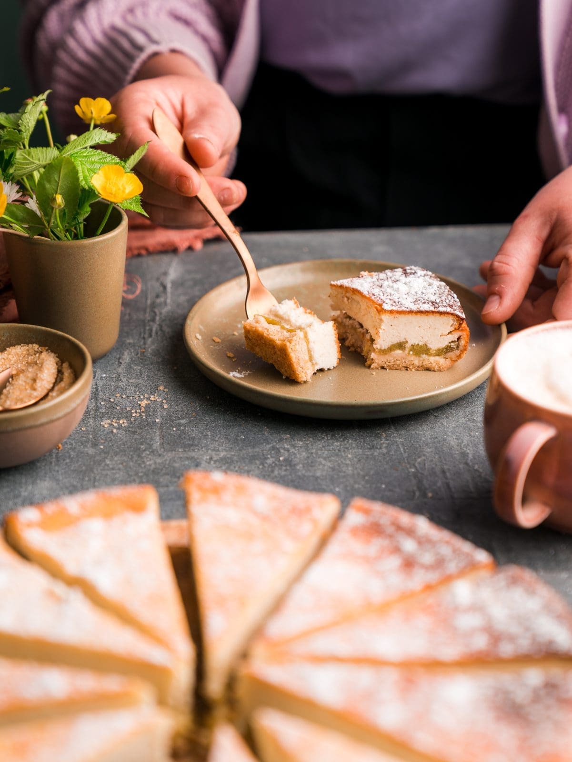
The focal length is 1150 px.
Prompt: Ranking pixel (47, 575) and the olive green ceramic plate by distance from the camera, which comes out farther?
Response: the olive green ceramic plate

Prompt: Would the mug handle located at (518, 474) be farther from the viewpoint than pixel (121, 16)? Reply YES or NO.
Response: NO

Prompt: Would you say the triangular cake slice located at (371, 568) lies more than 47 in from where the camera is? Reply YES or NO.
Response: NO

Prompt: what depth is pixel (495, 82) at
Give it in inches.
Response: 39 in

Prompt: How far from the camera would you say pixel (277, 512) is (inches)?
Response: 23 in

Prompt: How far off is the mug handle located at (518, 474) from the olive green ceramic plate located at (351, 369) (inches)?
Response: 8 in

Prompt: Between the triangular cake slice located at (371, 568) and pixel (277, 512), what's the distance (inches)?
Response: 2 in

